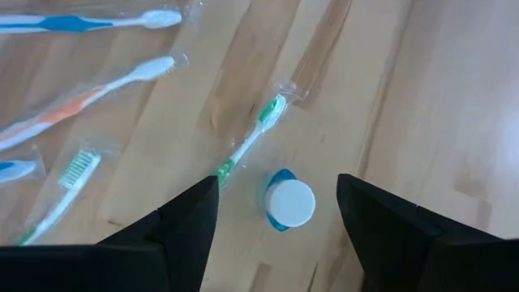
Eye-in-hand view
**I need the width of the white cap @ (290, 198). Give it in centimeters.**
2.3 centimeters

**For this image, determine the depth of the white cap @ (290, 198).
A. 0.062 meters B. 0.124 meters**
B. 0.124 meters

